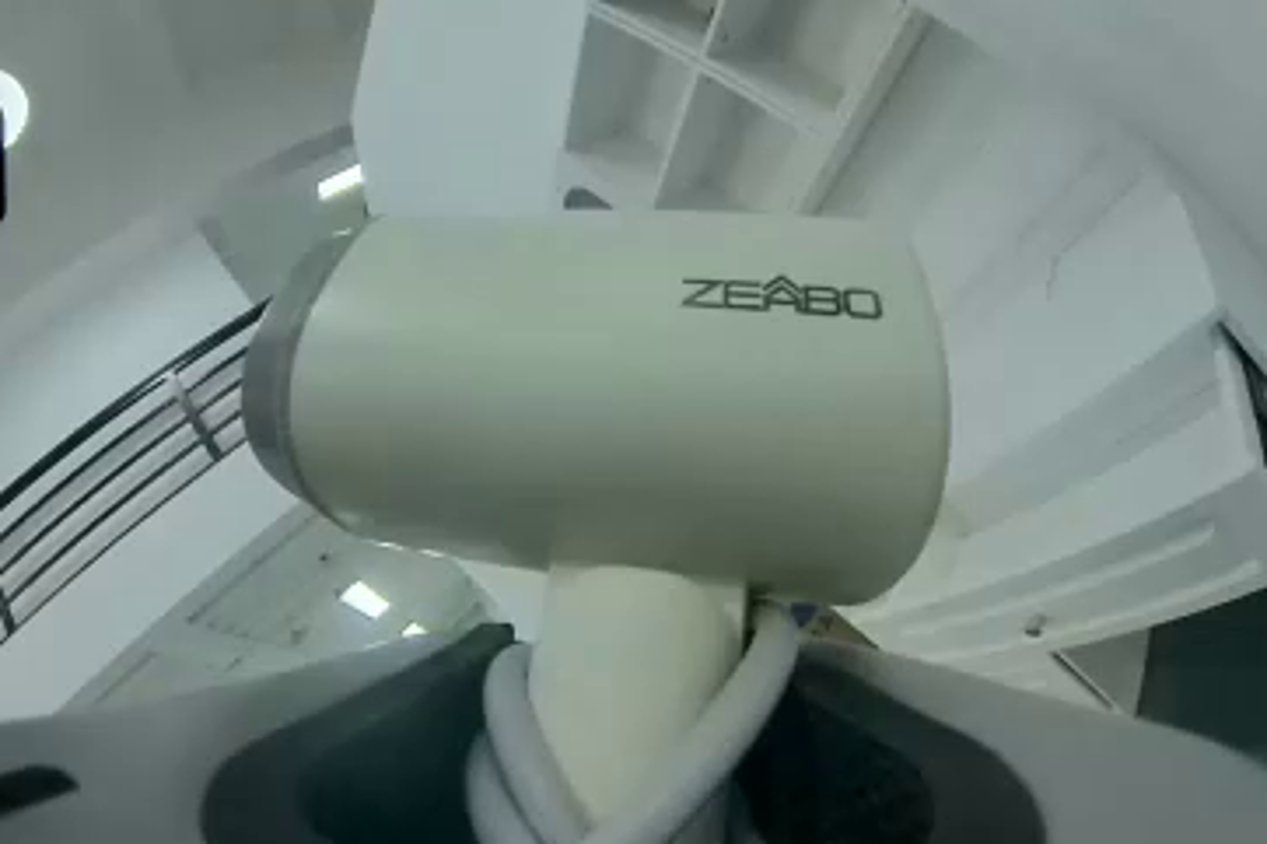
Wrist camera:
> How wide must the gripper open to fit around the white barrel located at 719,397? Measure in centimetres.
Roughly 6.4 centimetres.
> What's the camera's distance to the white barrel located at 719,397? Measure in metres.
Its depth is about 0.081 metres.
